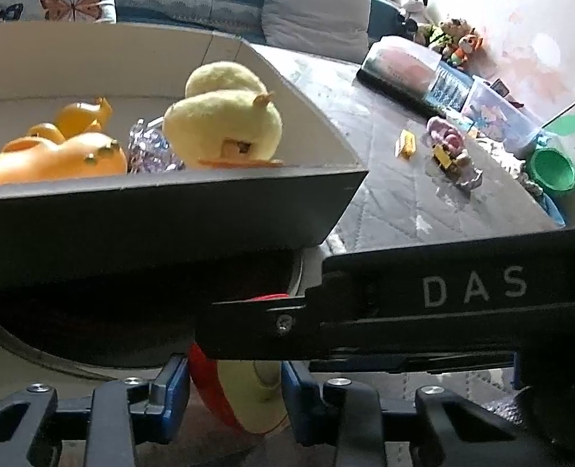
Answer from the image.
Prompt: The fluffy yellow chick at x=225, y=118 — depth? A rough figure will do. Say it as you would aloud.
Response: twenty-one centimetres

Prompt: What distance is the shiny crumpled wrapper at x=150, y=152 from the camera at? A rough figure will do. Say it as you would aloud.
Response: twenty-four centimetres

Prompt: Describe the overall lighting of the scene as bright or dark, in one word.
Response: Bright

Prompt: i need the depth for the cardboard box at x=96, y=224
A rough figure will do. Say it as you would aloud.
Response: seventeen centimetres

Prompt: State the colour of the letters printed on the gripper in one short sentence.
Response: The letters on the gripper are light grey.

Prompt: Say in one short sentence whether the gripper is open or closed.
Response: The gripper is open, with a gap between its fingers.

